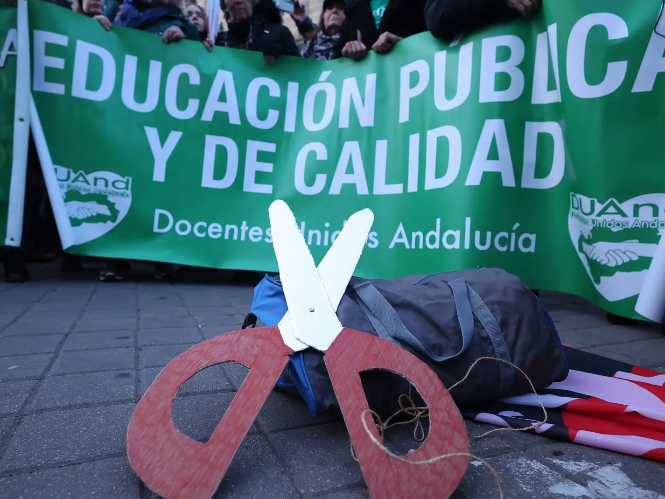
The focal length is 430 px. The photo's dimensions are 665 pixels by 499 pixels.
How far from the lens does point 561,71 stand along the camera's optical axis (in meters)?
2.24

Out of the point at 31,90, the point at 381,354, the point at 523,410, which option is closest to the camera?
the point at 381,354

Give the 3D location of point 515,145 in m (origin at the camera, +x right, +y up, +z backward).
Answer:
(0.96, 0.55, -2.34)

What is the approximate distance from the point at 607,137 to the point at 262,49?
2.21 m

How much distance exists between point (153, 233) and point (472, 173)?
205 cm

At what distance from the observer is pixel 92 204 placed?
279cm

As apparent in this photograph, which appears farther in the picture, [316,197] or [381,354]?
[316,197]

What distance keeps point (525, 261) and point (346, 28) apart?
2084 mm

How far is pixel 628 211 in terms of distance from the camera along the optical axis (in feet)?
6.76

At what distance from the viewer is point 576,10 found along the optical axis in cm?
217

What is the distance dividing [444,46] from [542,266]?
4.44ft

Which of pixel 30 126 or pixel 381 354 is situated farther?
pixel 30 126

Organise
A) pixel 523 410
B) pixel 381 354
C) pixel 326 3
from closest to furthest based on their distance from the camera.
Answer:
pixel 381 354 < pixel 523 410 < pixel 326 3

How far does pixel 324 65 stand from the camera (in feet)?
9.87

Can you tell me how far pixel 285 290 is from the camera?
100cm

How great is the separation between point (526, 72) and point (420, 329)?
6.12ft

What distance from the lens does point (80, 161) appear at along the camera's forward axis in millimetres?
2775

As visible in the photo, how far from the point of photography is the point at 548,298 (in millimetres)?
3154

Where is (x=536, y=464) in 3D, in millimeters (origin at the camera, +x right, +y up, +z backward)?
(433, -459, -939)

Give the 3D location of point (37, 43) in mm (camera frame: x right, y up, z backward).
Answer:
(-1881, 1313, -2705)

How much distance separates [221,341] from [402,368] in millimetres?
382

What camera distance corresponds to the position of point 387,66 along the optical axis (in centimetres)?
277

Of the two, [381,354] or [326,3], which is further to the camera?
[326,3]
